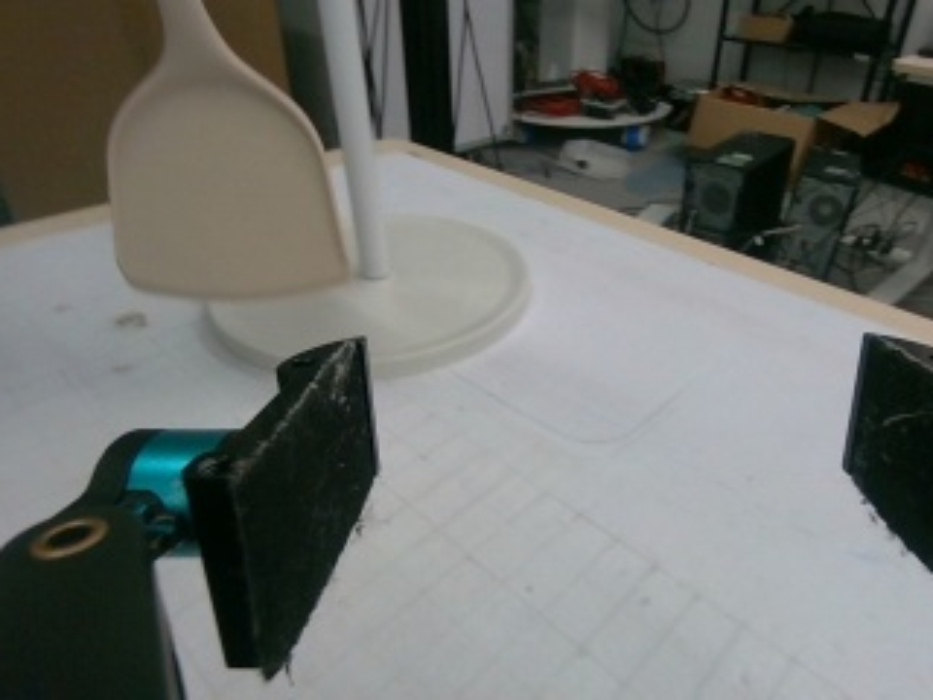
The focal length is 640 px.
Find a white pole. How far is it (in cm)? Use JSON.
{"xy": [354, 112], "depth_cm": 36.3}
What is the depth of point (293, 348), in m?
0.36
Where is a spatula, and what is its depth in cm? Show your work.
Pixel: (225, 220)
Edges: (108, 161), (316, 135)
Size in the image = √((316 − 108)² + (161 − 135)²) = 210 px
True size ≈ 8.7 cm
Depth = focal length × true size / size in the image = 640 × 8.7 / 210 = 26.5 cm
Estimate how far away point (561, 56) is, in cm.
294.5
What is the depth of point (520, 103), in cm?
283.7
